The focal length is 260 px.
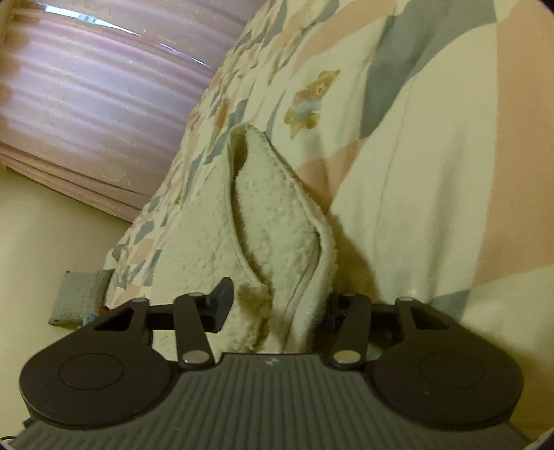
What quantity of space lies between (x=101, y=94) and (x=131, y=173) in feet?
2.331

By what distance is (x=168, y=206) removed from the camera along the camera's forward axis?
2.971 feet

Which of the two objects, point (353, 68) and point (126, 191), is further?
point (126, 191)

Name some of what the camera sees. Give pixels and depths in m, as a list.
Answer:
- cream fleece garment (277, 238): 0.152 m

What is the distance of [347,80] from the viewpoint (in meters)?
0.170

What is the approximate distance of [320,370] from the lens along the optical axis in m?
0.053

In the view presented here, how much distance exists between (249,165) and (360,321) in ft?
0.583

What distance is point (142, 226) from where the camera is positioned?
1103 millimetres

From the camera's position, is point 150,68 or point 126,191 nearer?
point 150,68

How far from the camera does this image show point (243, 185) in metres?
0.212

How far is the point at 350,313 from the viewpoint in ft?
0.262

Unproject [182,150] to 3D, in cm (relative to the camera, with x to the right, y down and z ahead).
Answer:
(-42.5, -33.6, 112.1)

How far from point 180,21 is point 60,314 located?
2.025m

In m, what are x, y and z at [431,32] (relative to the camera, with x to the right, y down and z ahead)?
(0.108, -0.130, 0.115)

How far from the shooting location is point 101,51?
1.242 meters

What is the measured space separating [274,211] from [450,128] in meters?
0.115

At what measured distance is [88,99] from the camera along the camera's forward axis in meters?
1.416

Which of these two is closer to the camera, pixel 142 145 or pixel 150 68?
pixel 150 68
